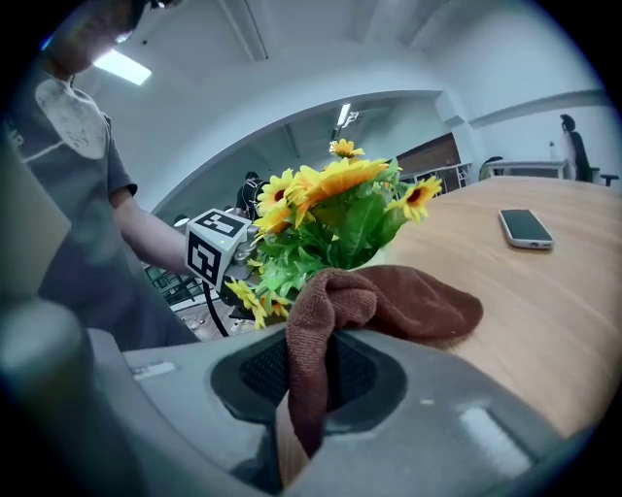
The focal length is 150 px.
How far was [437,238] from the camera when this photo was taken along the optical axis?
0.778ft

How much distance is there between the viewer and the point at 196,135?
1504 millimetres

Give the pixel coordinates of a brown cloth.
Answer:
(374, 305)

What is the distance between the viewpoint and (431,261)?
18.9 centimetres

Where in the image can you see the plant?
(330, 218)

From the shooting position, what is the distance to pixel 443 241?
218 mm

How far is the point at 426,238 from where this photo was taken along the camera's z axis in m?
0.257

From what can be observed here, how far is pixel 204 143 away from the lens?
1555 millimetres

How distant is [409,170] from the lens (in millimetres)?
3613

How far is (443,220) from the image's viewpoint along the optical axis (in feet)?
0.940

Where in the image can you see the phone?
(525,228)
